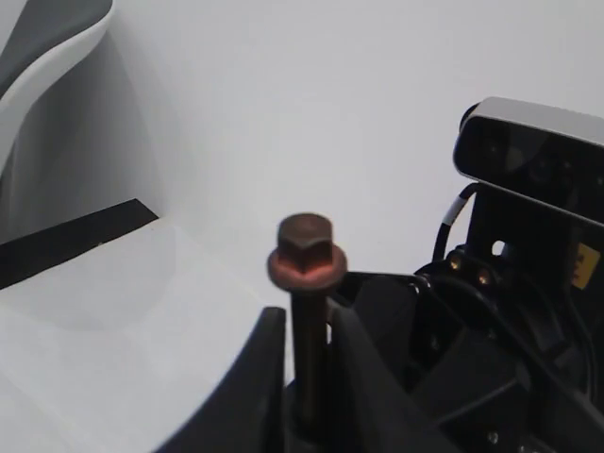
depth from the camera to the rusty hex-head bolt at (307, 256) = 97mm
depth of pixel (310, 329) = 102mm
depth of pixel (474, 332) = 153mm
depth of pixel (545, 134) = 145mm
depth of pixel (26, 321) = 414mm
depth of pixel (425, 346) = 160mm
